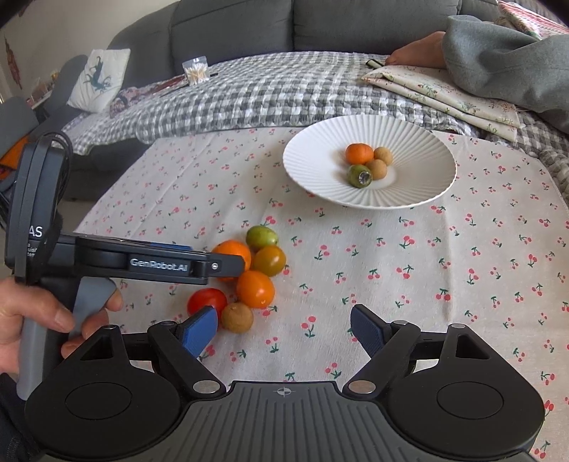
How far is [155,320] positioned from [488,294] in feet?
1.107

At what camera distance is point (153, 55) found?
36.54 inches

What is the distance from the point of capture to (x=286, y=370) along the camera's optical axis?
19.7 cm

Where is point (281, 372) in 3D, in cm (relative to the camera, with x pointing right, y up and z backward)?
(-0.3, -10.2, -19.6)

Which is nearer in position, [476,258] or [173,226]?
[476,258]

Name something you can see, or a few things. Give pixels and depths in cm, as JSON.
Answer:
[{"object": "printed cushion", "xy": [97, 80], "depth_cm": 93.2}, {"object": "cherry-print cloth", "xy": [462, 267], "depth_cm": 22.1}, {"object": "grey sofa", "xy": [231, 25], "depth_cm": 76.8}, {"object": "checked blanket", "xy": [267, 92], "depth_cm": 46.7}]

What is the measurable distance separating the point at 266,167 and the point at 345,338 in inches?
10.82

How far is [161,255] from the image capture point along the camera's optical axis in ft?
0.496

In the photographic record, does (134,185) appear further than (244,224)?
Yes

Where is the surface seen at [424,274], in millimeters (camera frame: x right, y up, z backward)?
(132, -27, -227)

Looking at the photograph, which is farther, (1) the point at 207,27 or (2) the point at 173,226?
(1) the point at 207,27

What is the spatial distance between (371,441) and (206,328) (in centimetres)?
8.8

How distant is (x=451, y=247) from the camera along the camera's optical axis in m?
0.237

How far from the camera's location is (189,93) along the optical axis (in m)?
0.554

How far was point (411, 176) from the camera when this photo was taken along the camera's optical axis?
29.8 cm

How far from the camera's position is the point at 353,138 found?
14.19 inches

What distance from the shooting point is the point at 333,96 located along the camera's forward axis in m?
0.426

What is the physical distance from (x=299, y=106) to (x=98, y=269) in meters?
0.433
